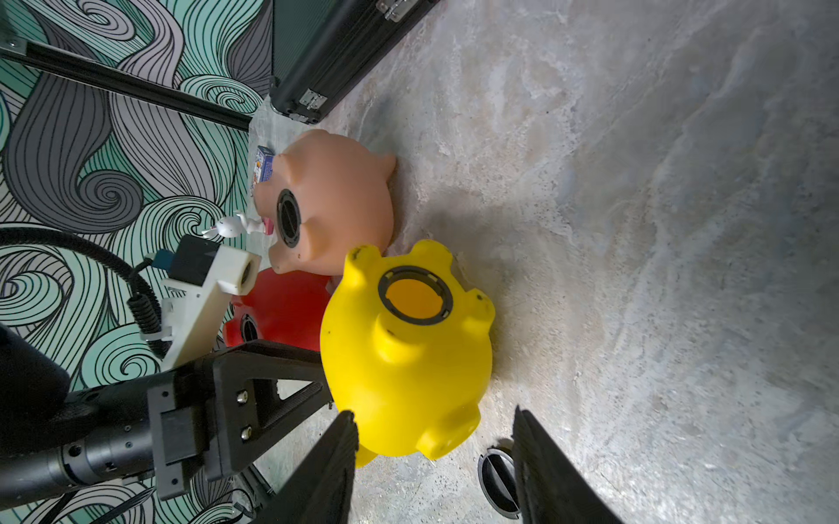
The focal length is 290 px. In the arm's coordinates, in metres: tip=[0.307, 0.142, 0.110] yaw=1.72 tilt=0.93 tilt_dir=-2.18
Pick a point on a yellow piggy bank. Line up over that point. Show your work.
Yellow piggy bank: pixel (406, 350)
Spot straight below the gripper: (558, 369)
Gap right in the picture ≈ -0.037 m
Gap up in the picture ≈ 0.016 m
Picture right, in the arm's axes = (cos(yaw), sin(yaw)) = (cos(1.72), sin(1.72)) = (-0.149, 0.989)
Picture up, in the arm's axes = (-sin(yaw), cos(yaw)) = (-0.989, -0.149)
Move = gap right × picture right + gap up × picture up = -0.037 × (-0.149, 0.989) + 0.016 × (-0.989, -0.149) = (-0.010, -0.039) m
Goal = tip + move = (0.307, 0.142) + (-0.010, -0.039) = (0.297, 0.103) m
Length of the move = √((-0.010)² + (-0.039)²) = 0.040 m
Already lined up (within 0.02 m)? 0.040 ≥ 0.02, so no
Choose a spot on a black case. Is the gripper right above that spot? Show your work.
Black case: pixel (333, 37)
Spot straight below the gripper: (558, 369)
Gap right in the picture ≈ -0.176 m
Gap up in the picture ≈ 0.270 m
Picture right, in the arm's axes = (cos(yaw), sin(yaw)) = (cos(1.72), sin(1.72)) = (-0.149, 0.989)
Picture up, in the arm's axes = (-sin(yaw), cos(yaw)) = (-0.989, -0.149)
Move = gap right × picture right + gap up × picture up = -0.176 × (-0.149, 0.989) + 0.270 × (-0.989, -0.149) = (-0.241, -0.214) m
Goal = tip + move = (0.307, 0.142) + (-0.241, -0.214) = (0.066, -0.072) m
Length of the move = √((-0.241)² + (-0.214)²) = 0.322 m
Lined up (within 0.02 m)? 0.322 ≥ 0.02, so no
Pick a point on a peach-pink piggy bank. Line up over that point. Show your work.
Peach-pink piggy bank: pixel (324, 197)
Spot straight below the gripper: (558, 369)
Gap right in the picture ≈ -0.132 m
Gap up in the picture ≈ 0.107 m
Picture right, in the arm's axes = (cos(yaw), sin(yaw)) = (cos(1.72), sin(1.72)) = (-0.149, 0.989)
Picture up, in the arm's axes = (-sin(yaw), cos(yaw)) = (-0.989, -0.149)
Move = gap right × picture right + gap up × picture up = -0.132 × (-0.149, 0.989) + 0.107 × (-0.989, -0.149) = (-0.086, -0.146) m
Goal = tip + move = (0.307, 0.142) + (-0.086, -0.146) = (0.221, -0.004) m
Length of the move = √((-0.086)² + (-0.146)²) = 0.169 m
Already lined up (within 0.02 m)? 0.169 ≥ 0.02, so no
